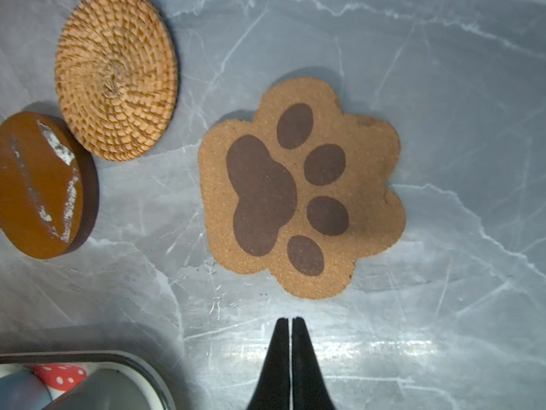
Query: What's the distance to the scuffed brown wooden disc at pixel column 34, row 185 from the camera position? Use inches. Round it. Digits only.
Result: 7
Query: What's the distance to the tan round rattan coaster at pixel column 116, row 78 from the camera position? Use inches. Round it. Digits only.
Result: 6
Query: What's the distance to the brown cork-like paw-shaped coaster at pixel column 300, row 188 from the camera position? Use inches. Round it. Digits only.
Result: 5
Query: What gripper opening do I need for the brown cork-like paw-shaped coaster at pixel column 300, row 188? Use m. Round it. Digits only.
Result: 0.11
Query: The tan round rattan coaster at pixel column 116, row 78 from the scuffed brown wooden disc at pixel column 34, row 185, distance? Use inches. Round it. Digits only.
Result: 4
